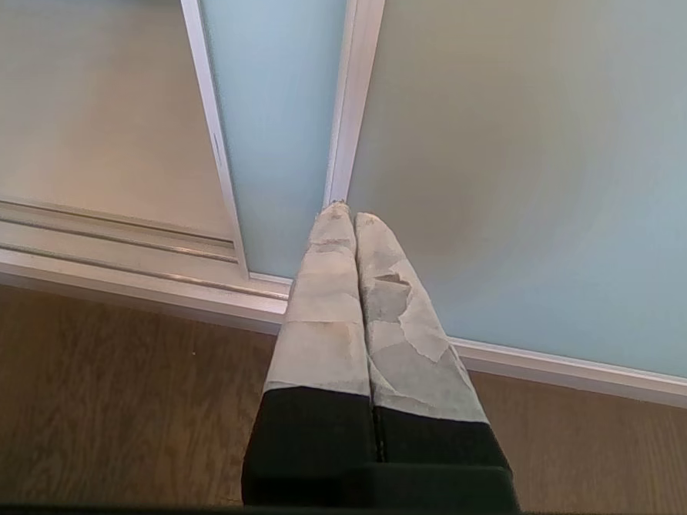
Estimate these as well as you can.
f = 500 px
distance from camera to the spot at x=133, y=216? about 0.687m
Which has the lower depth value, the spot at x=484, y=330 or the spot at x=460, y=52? the spot at x=460, y=52
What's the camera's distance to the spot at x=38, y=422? about 0.629m
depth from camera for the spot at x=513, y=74 about 0.264m
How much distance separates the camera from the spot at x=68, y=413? about 0.637m
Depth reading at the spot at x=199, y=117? about 0.770m
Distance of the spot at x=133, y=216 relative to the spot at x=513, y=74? about 0.574m
